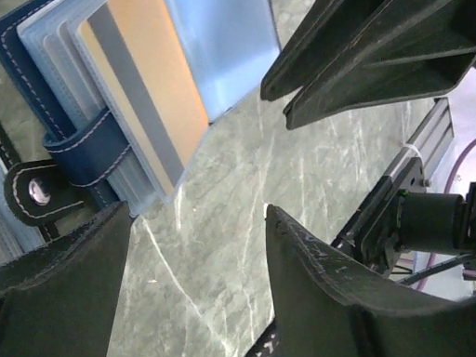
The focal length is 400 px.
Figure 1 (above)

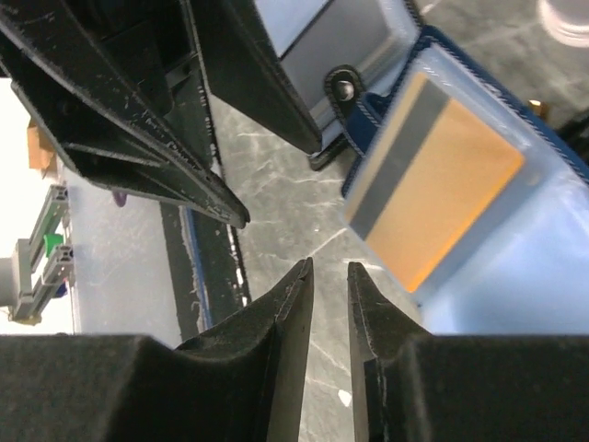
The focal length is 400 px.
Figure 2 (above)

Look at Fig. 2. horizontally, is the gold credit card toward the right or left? right
